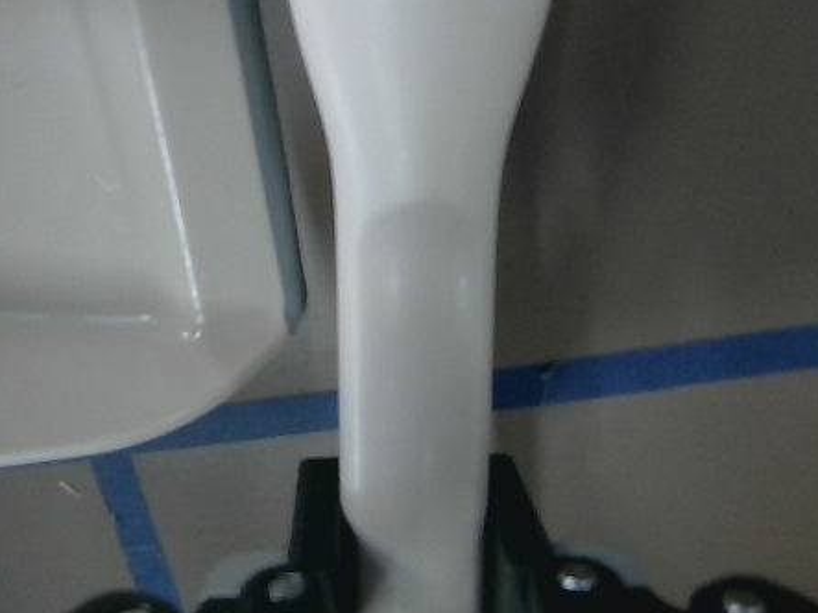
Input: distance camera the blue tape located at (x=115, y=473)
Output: about 19.6 cm
